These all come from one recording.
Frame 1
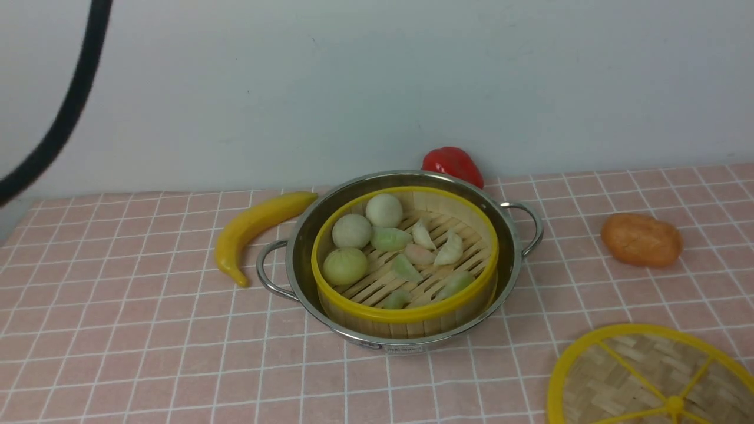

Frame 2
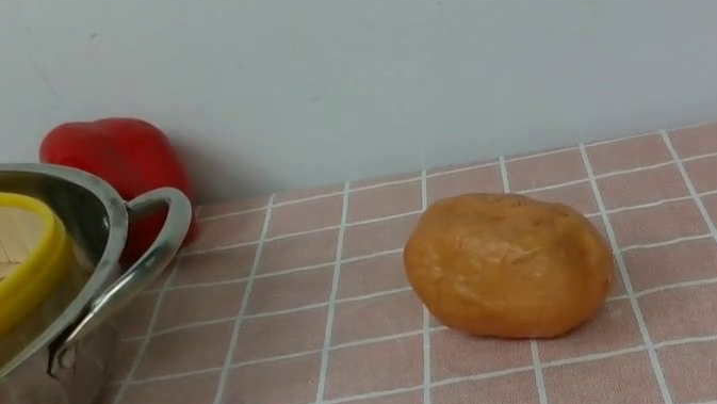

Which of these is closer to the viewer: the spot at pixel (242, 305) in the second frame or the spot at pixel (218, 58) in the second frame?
The spot at pixel (242, 305) in the second frame is in front.
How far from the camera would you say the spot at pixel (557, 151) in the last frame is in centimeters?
50.4 cm.
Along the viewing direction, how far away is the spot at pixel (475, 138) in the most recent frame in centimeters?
Looks like 53.6 cm.
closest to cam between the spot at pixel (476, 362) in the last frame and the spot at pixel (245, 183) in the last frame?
Should be the spot at pixel (476, 362) in the last frame.
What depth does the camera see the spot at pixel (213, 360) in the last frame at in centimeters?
It's 41.9 cm away.
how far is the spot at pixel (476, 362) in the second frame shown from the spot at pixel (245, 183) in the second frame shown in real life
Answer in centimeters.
I get 23.4 cm.
